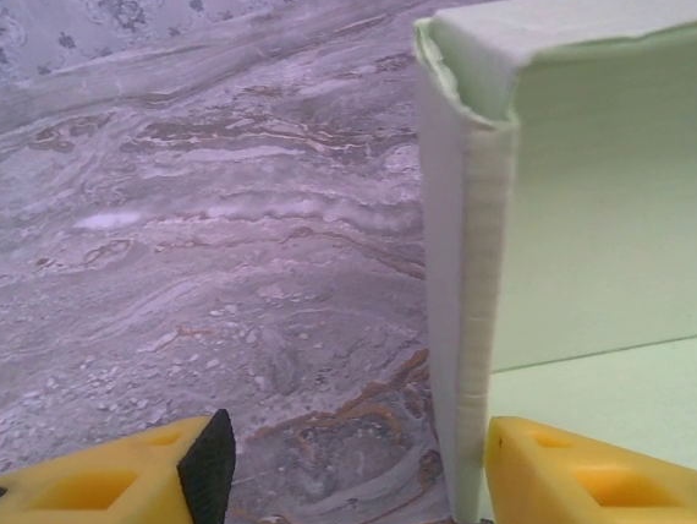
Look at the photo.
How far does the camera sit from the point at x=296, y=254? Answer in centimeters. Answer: 19.6 centimeters.
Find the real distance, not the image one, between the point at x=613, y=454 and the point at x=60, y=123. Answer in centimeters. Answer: 36.3 centimeters.
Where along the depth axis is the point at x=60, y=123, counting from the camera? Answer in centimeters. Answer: 32.0 centimeters.
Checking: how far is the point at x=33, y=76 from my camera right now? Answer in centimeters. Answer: 39.6 centimeters.
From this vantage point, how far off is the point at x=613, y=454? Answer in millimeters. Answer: 71 millimeters.
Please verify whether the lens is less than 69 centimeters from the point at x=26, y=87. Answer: Yes.
